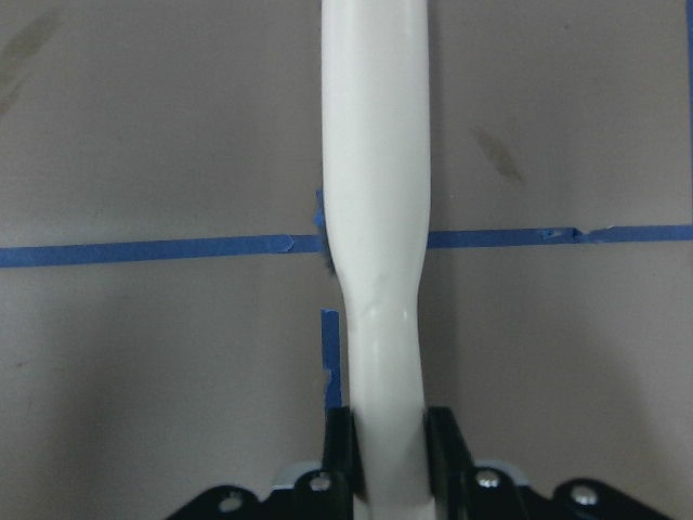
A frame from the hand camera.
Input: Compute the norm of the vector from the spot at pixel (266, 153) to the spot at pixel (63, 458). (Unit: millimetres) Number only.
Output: 192
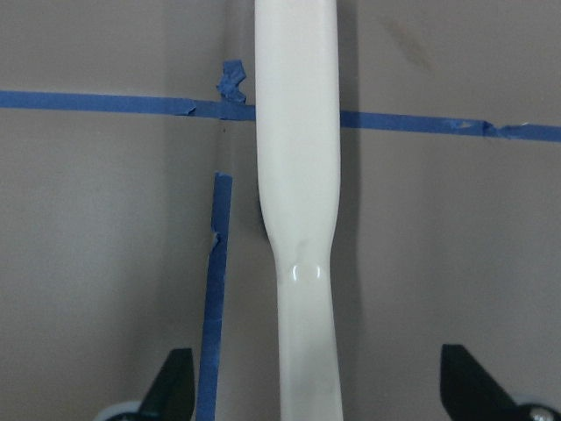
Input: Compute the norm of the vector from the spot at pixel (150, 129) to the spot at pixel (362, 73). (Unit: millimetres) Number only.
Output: 129
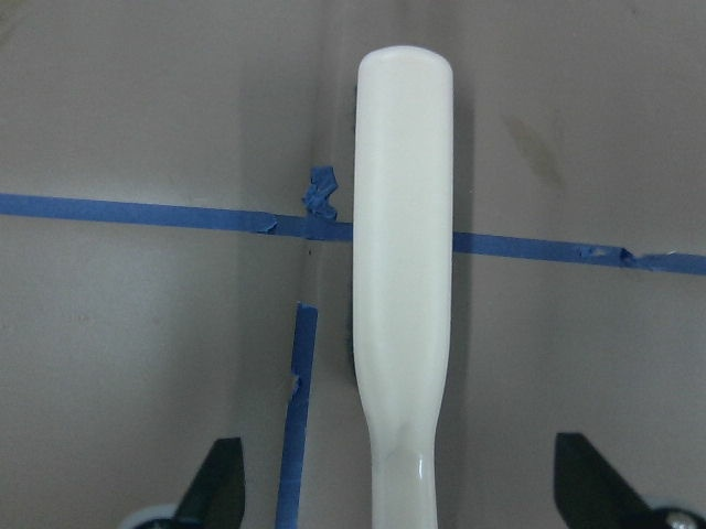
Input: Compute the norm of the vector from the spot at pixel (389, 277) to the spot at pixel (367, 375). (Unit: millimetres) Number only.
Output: 39
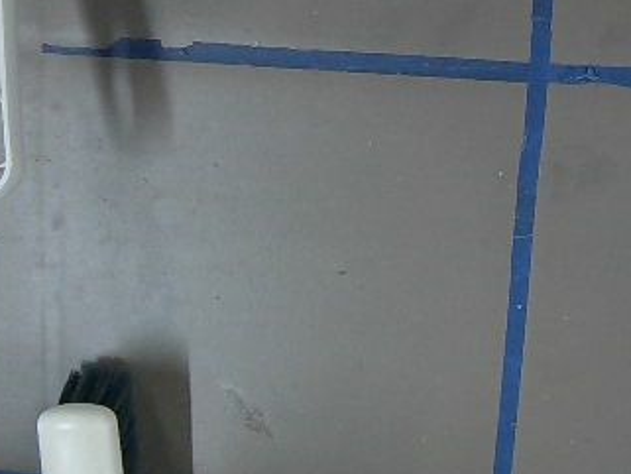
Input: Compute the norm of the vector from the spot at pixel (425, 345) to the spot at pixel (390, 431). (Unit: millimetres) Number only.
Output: 52
